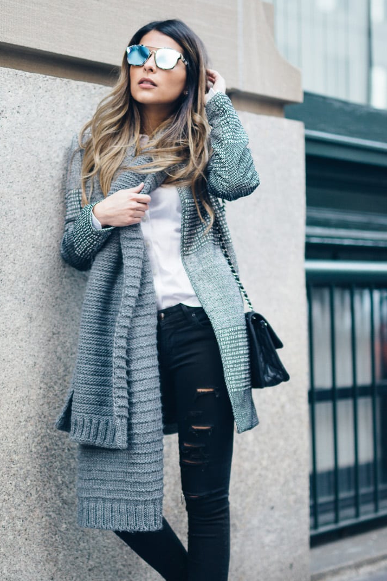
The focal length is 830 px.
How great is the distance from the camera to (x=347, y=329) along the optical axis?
15.0ft

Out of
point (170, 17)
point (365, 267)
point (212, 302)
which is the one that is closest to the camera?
point (212, 302)

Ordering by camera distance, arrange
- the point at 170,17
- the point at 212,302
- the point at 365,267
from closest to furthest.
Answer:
the point at 212,302 → the point at 170,17 → the point at 365,267

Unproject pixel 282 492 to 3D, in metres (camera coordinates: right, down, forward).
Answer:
(0.38, 0.86, 3.54)

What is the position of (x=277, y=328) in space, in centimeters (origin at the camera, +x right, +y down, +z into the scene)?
(35, 16, 353)

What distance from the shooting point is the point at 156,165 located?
2.55 metres

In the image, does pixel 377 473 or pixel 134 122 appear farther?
pixel 377 473

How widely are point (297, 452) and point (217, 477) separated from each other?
1112 millimetres

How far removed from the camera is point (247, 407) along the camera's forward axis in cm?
252

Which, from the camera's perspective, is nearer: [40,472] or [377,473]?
[40,472]

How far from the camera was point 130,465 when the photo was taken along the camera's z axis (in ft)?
7.98

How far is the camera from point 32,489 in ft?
8.78

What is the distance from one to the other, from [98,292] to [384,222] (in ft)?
8.54

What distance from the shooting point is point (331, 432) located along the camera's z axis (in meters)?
4.45

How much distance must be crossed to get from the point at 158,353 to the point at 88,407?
278 mm

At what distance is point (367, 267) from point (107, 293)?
193 centimetres

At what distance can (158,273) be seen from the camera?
2.60 meters

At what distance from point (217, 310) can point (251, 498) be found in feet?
3.98

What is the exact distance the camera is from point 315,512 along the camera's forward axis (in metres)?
4.14

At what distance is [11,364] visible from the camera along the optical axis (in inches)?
104

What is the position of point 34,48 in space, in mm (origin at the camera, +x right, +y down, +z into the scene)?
(-522, -792, 2719)

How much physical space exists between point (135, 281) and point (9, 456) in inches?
28.2

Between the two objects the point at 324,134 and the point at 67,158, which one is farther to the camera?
the point at 324,134
